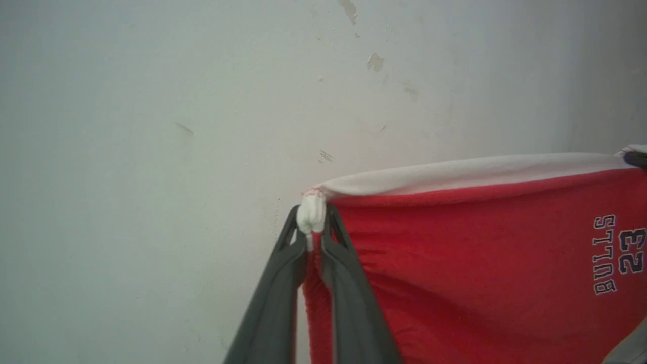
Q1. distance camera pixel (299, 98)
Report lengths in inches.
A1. Close to 10.3 in.

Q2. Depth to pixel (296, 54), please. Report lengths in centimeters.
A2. 25.4 cm, roughly.

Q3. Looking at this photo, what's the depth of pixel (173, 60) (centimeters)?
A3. Roughly 22.4 cm.

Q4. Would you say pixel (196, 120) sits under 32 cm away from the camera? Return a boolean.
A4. True

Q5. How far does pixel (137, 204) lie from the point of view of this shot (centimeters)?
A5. Depth: 23.3 cm.

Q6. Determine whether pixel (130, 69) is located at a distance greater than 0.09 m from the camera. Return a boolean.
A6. True

